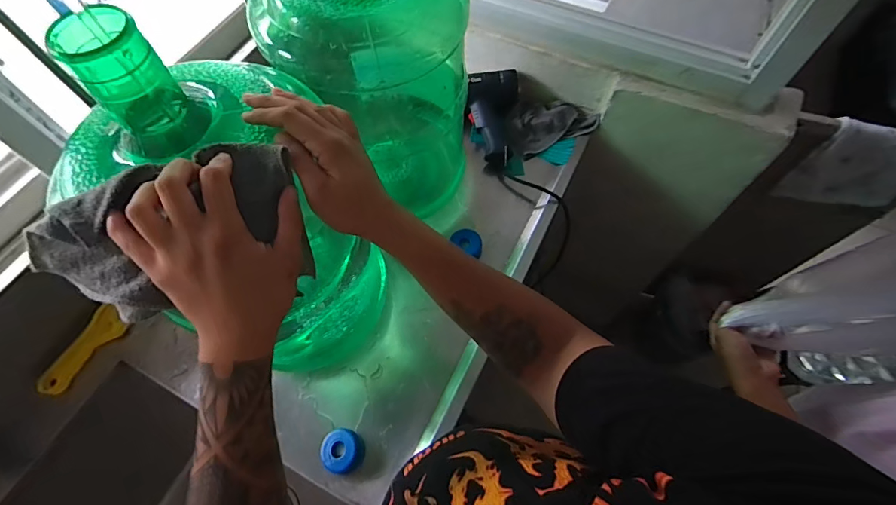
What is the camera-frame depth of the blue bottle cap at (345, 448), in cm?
59.9
